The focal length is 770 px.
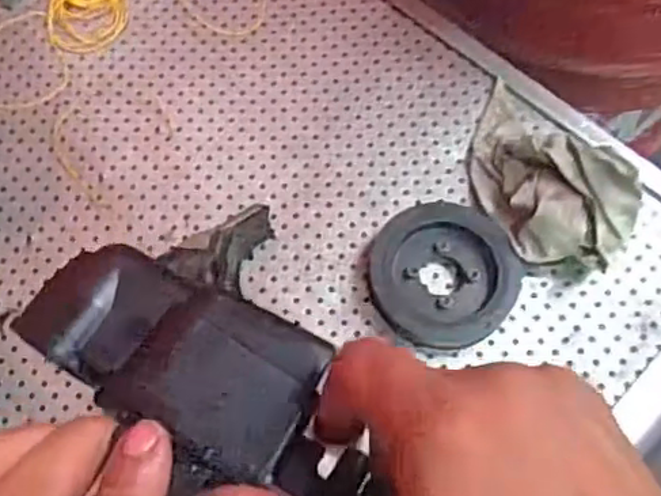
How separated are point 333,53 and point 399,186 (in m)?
0.176

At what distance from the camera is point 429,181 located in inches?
32.33

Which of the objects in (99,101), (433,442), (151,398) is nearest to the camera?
(433,442)

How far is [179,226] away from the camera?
783 mm

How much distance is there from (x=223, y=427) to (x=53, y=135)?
2.060 feet

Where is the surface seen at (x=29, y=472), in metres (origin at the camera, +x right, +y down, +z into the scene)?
(-0.089, 0.067, 0.221)

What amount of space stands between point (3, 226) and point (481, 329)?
1.613 feet

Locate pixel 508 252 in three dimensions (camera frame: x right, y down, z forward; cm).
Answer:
(16.7, 0.3, 76.6)

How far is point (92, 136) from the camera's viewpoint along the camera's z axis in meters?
0.803

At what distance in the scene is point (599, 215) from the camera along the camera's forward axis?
0.734 m

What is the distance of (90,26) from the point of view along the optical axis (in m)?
0.845

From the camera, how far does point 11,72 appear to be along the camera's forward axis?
81.8 centimetres

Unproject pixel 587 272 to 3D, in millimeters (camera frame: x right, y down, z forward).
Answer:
(248, 23, 797)

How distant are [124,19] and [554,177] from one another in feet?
1.626

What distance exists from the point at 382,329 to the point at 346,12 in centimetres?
37.3

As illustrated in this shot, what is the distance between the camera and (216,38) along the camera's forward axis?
2.843 feet

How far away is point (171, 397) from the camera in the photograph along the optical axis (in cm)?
26.1

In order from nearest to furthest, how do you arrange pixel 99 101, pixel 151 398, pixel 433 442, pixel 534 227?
pixel 433 442 < pixel 151 398 < pixel 534 227 < pixel 99 101

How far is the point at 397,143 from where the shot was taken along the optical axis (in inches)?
32.83

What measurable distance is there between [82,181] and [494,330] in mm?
444

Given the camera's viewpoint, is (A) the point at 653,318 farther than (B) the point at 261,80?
No

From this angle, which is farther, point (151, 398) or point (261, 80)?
point (261, 80)
